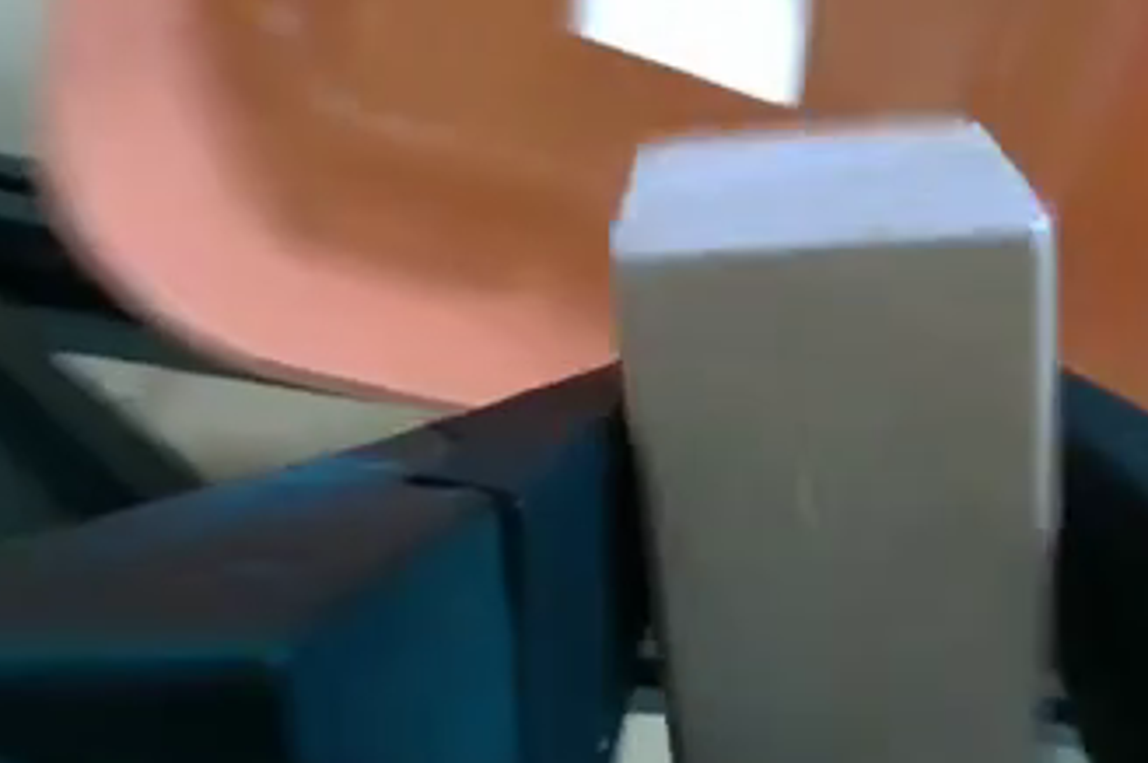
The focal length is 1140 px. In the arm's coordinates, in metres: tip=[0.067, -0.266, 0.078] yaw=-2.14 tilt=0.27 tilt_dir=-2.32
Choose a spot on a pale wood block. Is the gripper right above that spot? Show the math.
Pale wood block: at (834, 281)
Going straight down, the gripper lands at: (835, 416)
Gap right in the image ≈ -0.009 m
Gap up in the image ≈ 0.027 m
Image right, in the arm's axes = (cos(yaw), sin(yaw)) = (cos(-2.14), sin(-2.14)) = (-0.539, -0.842)
Image up, in the arm's axes = (-sin(yaw), cos(yaw)) = (0.842, -0.539)
Move = gap right · image right + gap up · image up = -0.009 · (-0.539, -0.842) + 0.027 · (0.842, -0.539) = (0.028, -0.007) m
New position = tip + move = (0.067, -0.266) + (0.028, -0.007) = (0.095, -0.273) m
Length of the move = √(0.028² + (-0.007)²) = 0.029 m
Lined up (within 0.02 m)? 0.029 ≥ 0.02, so no
